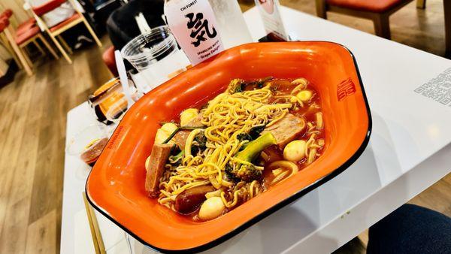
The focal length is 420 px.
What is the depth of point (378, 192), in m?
0.414
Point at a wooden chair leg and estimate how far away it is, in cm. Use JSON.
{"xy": [17, 51], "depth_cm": 267.6}
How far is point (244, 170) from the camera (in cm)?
42.8
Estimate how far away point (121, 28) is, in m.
1.066
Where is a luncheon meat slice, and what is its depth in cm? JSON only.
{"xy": [156, 167], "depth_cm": 47.7}
